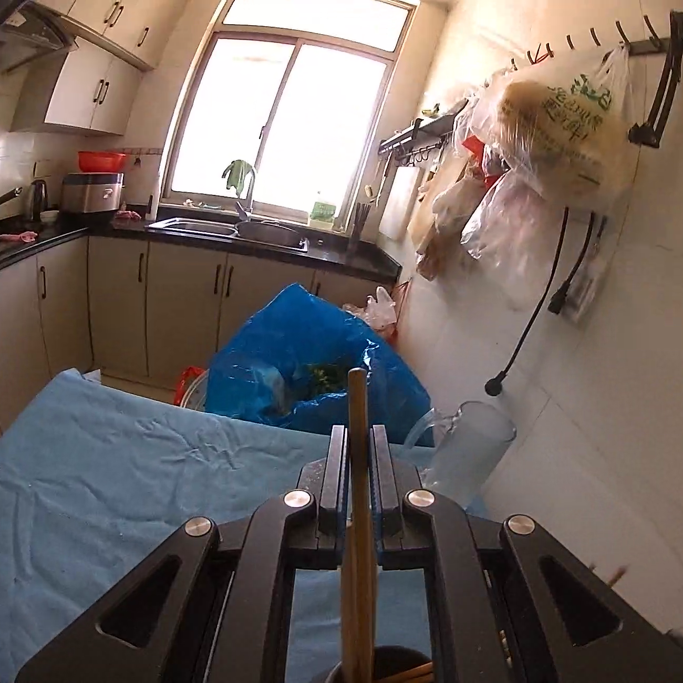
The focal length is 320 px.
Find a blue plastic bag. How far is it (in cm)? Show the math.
Location: (304, 362)
Edge pixels: (225, 344), (417, 379)
Size in the image = √((417 - 225)² + (379 - 344)²) = 195 px
Actual size ≈ 41.8 cm
Depth = focal length × actual size / size in the image = 320 × 41.8 / 195 = 68.6 cm
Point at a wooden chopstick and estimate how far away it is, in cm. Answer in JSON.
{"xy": [357, 504], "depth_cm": 11.9}
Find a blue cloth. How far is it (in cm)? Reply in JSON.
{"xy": [99, 473], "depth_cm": 26.9}
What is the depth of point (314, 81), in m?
1.36
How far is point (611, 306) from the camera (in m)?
0.37
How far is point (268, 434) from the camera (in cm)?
44.1
